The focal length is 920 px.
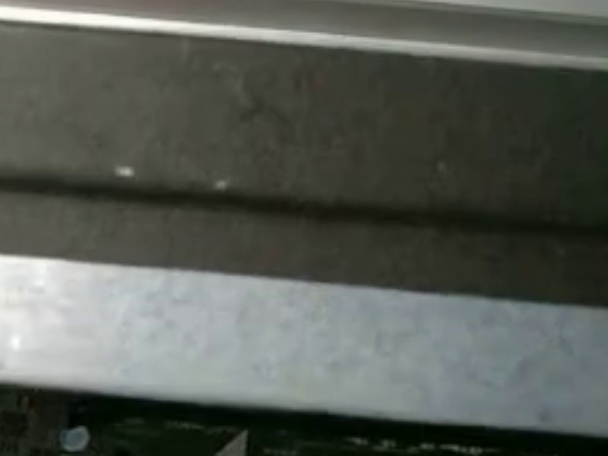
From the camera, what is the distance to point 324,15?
21.4 cm

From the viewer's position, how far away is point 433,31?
211 mm

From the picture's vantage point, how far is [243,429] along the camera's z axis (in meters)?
0.20

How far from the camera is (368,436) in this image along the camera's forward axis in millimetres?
198

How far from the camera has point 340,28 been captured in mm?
213
